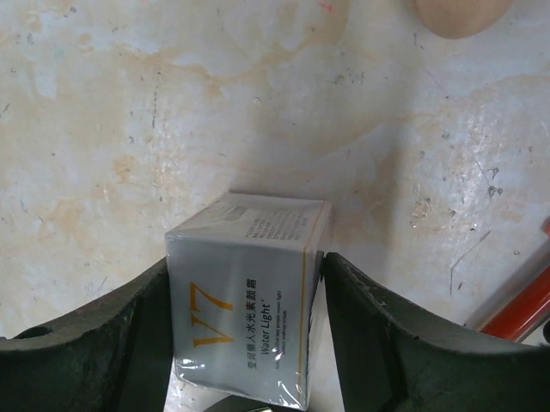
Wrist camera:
Say which is more distant from the camera: the spot at x=48, y=229 or the spot at x=298, y=63.
The spot at x=48, y=229

Need the closer of the spot at x=271, y=393 and the spot at x=111, y=17 to the camera.
The spot at x=271, y=393

I'm wondering how far the spot at x=271, y=393 is from the spot at x=394, y=83. Round it.
12cm

Which is closer to where the photo was taken from, the spot at x=91, y=200 or the spot at x=394, y=83?
The spot at x=394, y=83

